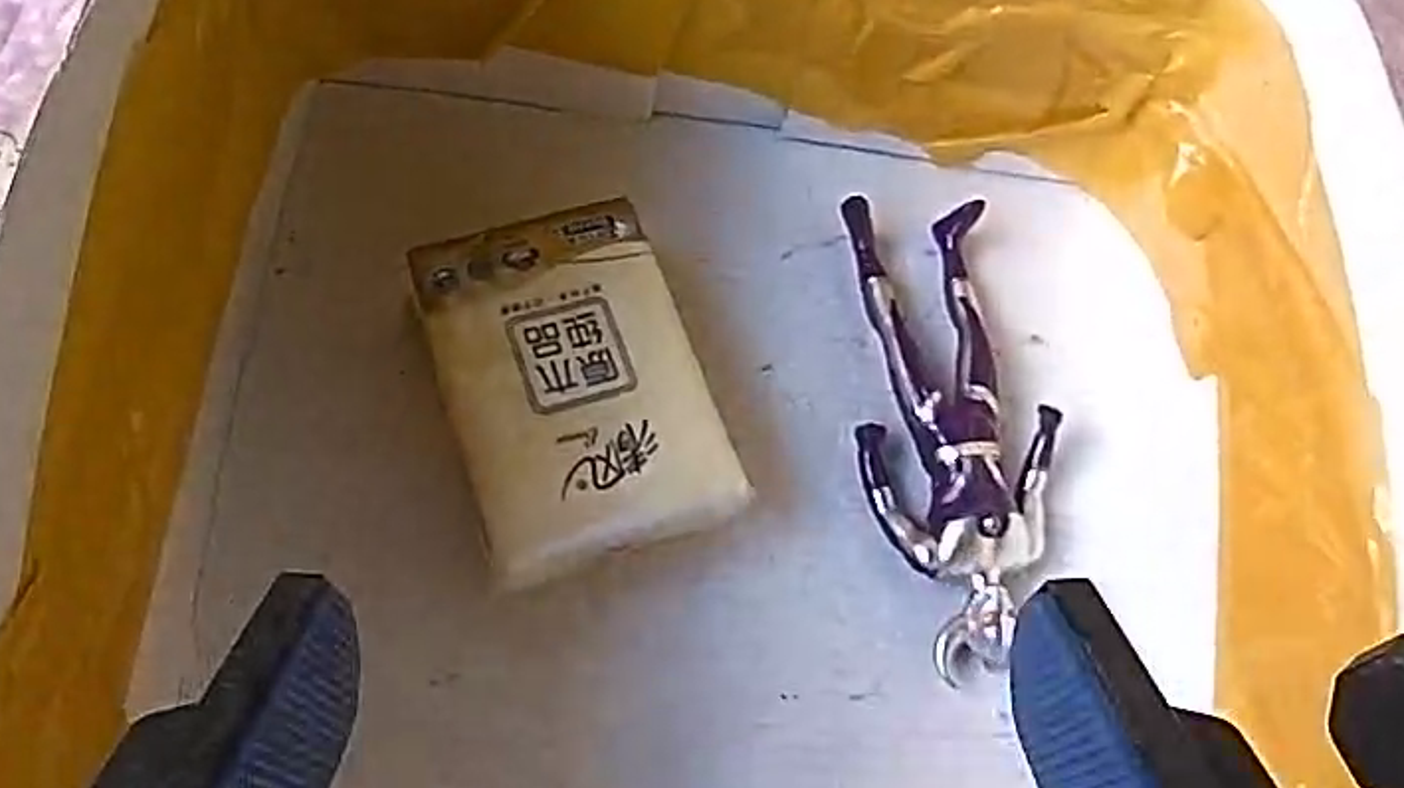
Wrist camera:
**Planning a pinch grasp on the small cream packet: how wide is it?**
I'd put it at 5.2 cm.

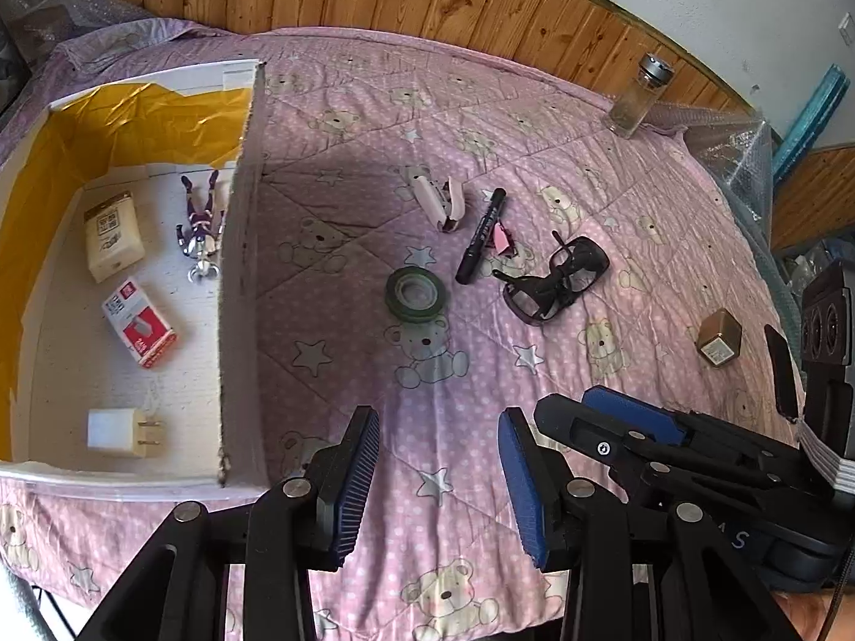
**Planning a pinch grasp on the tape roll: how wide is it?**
I'd put it at 4.9 cm.

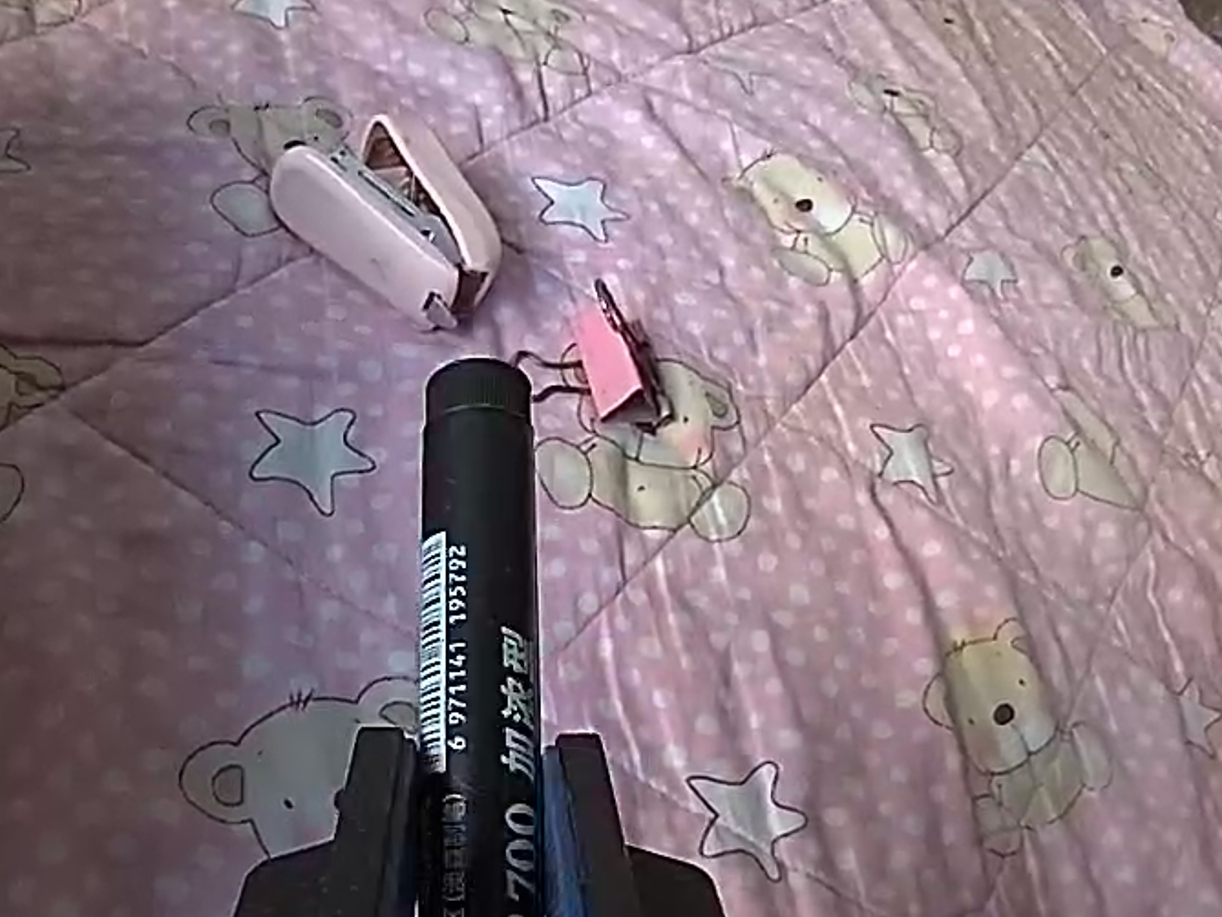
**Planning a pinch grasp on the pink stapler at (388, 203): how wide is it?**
I'd put it at 5.6 cm.

